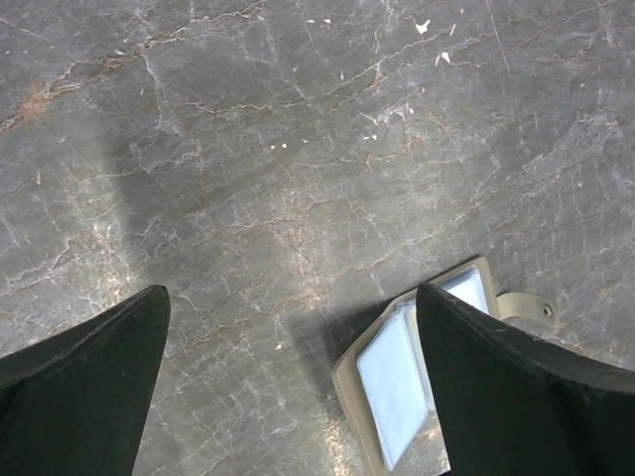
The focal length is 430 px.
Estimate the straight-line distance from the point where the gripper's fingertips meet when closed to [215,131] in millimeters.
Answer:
135

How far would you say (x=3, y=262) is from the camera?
0.725ft

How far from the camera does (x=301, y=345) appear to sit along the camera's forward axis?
0.294 metres

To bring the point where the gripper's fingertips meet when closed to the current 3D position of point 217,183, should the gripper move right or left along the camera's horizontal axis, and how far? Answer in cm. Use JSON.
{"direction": "left", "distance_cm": 5.0}

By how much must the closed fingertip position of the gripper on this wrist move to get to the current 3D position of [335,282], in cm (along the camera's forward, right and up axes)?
(14.4, 2.1, -1.1)

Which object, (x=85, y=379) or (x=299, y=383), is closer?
(x=85, y=379)

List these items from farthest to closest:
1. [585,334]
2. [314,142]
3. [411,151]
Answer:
[585,334] → [411,151] → [314,142]

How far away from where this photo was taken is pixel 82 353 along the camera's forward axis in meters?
0.086

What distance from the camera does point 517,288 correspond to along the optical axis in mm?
352

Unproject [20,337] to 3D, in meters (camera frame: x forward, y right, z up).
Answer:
(0.231, -0.167, -0.056)

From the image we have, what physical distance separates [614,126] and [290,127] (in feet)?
0.883

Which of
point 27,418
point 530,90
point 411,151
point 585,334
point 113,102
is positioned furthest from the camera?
point 585,334

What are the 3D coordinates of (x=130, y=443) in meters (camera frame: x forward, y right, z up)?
(0.110, -0.050, -0.054)

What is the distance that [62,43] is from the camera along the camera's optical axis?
0.210 meters

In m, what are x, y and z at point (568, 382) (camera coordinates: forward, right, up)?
(0.070, 0.040, -0.023)

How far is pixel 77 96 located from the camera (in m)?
0.217

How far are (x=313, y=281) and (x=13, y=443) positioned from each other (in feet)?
0.746

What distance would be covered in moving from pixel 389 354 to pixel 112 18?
0.255 meters

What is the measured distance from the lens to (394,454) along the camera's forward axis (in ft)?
0.963

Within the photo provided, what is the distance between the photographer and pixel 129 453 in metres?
0.109

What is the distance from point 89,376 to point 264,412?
0.744 feet

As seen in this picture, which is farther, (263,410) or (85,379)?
(263,410)

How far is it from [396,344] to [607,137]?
241mm

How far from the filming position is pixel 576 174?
347mm

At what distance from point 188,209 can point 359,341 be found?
0.134 metres

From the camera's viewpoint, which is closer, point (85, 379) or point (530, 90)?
point (85, 379)

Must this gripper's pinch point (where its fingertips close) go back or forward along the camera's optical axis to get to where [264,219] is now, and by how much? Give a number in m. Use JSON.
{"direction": "forward", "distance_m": 0.118}
